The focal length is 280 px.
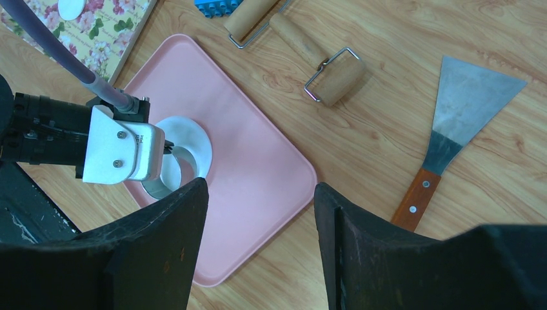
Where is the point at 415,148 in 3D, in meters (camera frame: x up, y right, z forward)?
(0.006, 0.163, 0.310)

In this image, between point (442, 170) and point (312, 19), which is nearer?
point (442, 170)

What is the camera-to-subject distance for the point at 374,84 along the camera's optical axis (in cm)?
32.7

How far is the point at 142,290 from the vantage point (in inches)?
3.03

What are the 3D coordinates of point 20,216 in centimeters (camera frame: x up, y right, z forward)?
(-10.9, -43.2, 47.4)

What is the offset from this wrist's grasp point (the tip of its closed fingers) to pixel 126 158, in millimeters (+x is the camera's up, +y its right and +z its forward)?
(14, -93, 40)

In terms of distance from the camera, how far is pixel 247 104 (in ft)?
1.215

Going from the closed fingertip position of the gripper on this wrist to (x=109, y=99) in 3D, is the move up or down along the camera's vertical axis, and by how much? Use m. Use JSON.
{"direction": "up", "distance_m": 0.051}

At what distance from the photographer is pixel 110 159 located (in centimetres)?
18.8

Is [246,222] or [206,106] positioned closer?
[246,222]

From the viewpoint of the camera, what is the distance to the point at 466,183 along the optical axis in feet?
0.964

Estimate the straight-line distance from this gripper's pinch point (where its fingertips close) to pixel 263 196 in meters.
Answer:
0.209

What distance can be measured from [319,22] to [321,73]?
0.067 meters

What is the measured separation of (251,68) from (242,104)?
49 millimetres

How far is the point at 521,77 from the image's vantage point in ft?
0.937

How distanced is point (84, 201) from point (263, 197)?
0.991 feet

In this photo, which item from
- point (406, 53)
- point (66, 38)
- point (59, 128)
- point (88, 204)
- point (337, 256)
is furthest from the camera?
point (66, 38)

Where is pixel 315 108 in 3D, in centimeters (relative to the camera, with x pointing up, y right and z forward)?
(5.6, 5.6, 34.5)

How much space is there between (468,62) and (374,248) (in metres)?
0.328

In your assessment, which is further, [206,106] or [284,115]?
[206,106]

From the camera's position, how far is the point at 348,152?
13.02 inches

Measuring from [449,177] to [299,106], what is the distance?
0.187 metres

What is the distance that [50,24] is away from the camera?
48.1 cm

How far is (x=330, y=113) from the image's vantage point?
339mm

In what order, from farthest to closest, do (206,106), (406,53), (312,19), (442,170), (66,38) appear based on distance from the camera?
(66,38)
(206,106)
(312,19)
(406,53)
(442,170)

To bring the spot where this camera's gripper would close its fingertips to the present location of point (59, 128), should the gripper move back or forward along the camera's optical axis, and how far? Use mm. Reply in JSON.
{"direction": "forward", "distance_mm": 75}

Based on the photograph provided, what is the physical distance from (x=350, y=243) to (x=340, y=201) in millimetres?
30
